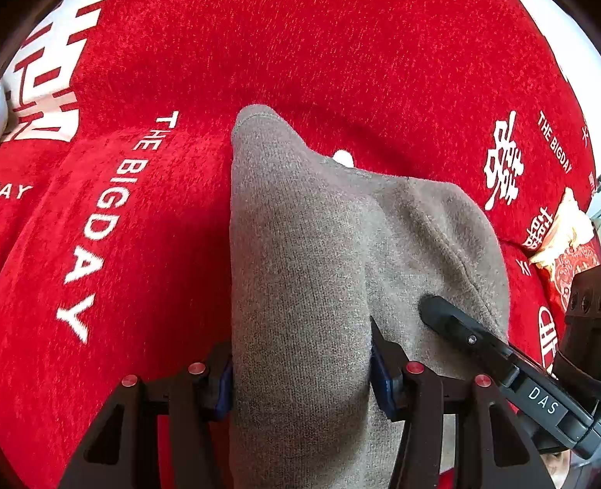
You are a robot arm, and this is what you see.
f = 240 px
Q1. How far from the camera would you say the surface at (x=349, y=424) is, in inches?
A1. 2.7 in

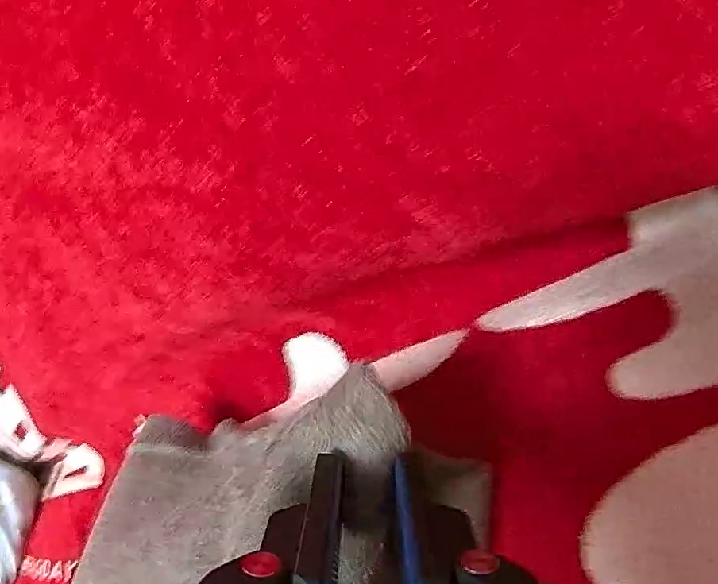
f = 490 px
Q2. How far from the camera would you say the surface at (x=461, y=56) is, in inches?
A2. 4.8 in

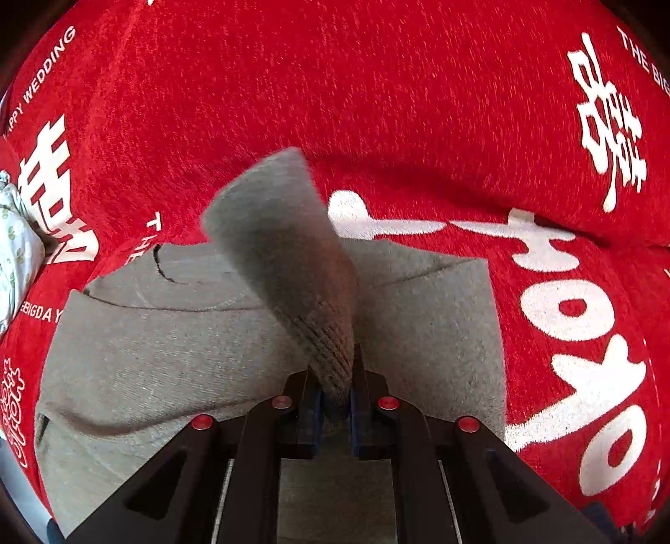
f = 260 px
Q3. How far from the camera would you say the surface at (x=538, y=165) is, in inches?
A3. 5.9 in

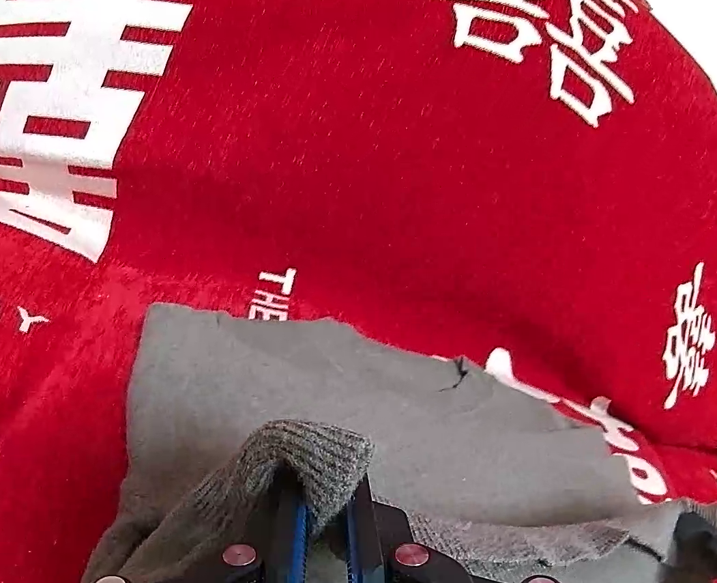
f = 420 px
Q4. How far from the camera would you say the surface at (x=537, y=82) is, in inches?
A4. 14.4 in

